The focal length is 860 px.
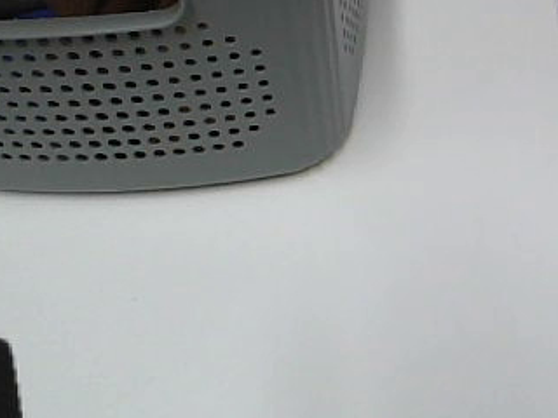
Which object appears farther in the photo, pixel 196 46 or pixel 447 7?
pixel 447 7

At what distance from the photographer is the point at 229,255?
0.454 metres

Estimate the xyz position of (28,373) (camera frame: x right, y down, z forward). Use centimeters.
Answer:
(-11.8, 7.8, 43.1)

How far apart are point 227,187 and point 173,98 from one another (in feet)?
0.251

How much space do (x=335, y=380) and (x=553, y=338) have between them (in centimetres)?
10.2

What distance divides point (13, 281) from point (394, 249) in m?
0.199

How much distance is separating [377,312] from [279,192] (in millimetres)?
96

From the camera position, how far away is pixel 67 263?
0.469m

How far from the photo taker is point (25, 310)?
45.4cm

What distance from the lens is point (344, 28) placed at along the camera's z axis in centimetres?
44.4

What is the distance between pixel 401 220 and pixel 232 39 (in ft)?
0.431

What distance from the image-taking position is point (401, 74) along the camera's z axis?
0.517 meters

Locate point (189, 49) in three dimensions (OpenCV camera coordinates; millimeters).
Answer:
(-41, -73, 396)

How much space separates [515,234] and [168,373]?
18.3 centimetres

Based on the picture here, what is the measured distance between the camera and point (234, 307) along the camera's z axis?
0.433 meters

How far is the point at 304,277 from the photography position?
43.6 centimetres

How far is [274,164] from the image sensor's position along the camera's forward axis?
465 mm

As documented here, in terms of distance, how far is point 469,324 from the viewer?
403mm

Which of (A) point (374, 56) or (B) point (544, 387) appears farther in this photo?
(A) point (374, 56)

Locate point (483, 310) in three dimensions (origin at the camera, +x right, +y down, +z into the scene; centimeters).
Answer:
(9.8, 4.9, 40.6)
